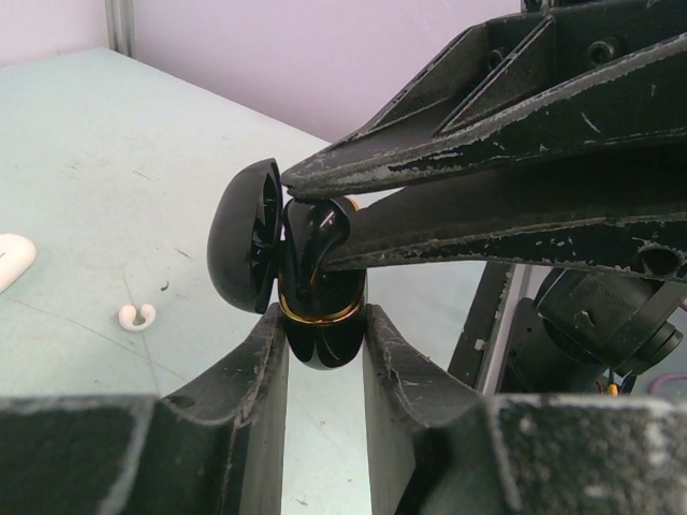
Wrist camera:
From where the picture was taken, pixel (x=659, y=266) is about 0.099 m away.
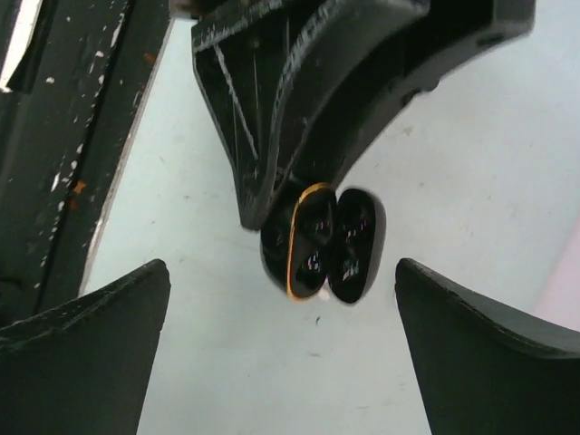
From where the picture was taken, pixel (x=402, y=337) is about 0.535 m away.
